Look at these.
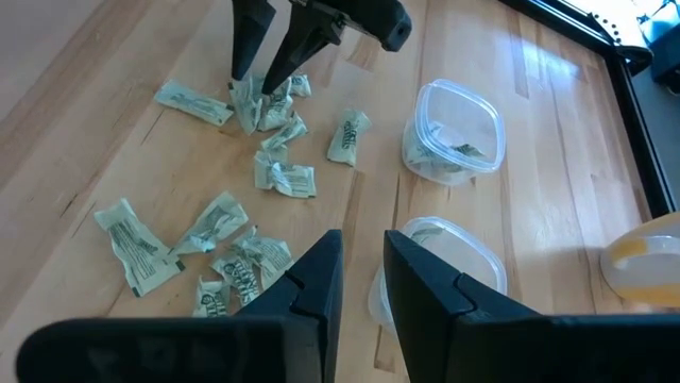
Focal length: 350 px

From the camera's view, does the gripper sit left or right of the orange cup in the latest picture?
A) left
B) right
A
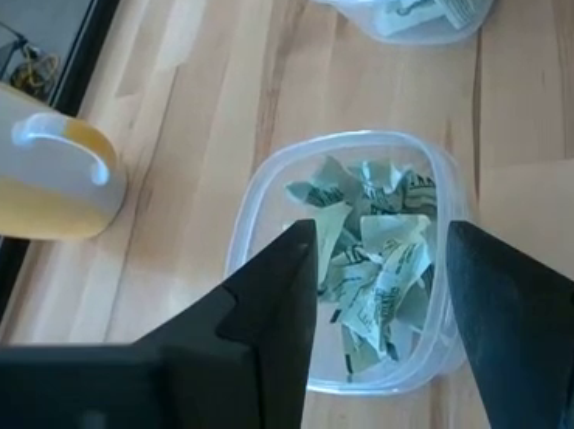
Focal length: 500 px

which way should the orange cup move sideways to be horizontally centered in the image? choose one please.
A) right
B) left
A
